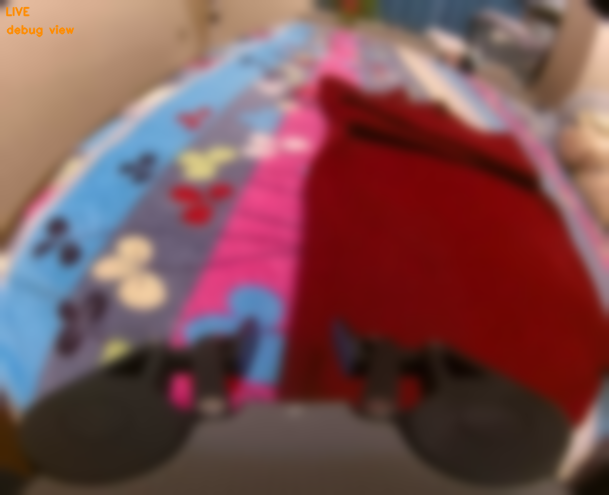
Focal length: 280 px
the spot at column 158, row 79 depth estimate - 1.367 meters
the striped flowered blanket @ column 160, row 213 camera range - 0.240 meters
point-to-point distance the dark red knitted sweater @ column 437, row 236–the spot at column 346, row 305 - 0.136 meters
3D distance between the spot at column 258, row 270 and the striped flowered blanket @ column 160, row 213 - 0.111 meters
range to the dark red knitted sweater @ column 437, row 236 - 0.267 meters
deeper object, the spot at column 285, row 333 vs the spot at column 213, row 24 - the spot at column 213, row 24
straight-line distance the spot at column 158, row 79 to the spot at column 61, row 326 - 1.807 meters
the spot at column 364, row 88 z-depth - 0.548 meters
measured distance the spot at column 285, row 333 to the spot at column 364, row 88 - 0.579 meters
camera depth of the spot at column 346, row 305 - 0.206 meters
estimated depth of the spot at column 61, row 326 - 0.160 meters
